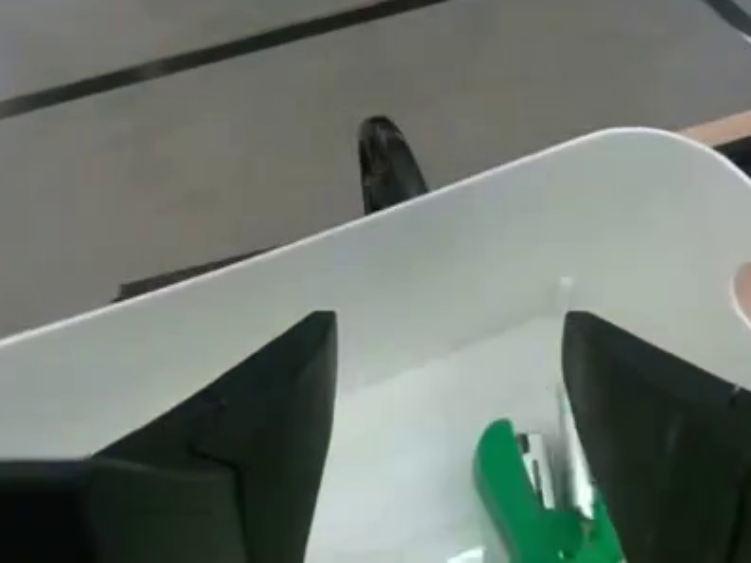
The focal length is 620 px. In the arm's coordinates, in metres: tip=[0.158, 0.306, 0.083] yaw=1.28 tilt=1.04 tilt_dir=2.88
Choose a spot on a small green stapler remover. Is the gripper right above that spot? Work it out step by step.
Small green stapler remover: at (535, 490)
Where the gripper would land: (454, 486)
Gap right in the image ≈ 0.020 m
Gap up in the image ≈ -0.005 m
Image right, in the arm's axes = (cos(yaw), sin(yaw)) = (cos(1.28), sin(1.28)) = (0.287, 0.958)
Image up, in the arm's axes = (-sin(yaw), cos(yaw)) = (-0.958, 0.287)
Move = gap right · image right + gap up · image up = 0.020 · (0.287, 0.958) + (-0.005) · (-0.958, 0.287) = (0.011, 0.018) m
Goal = tip + move = (0.158, 0.306) + (0.011, 0.018) = (0.169, 0.324) m
Length of the move = √(0.011² + 0.018²) = 0.021 m
Lined up (within 0.02 m)? 0.021 ≥ 0.02, so no
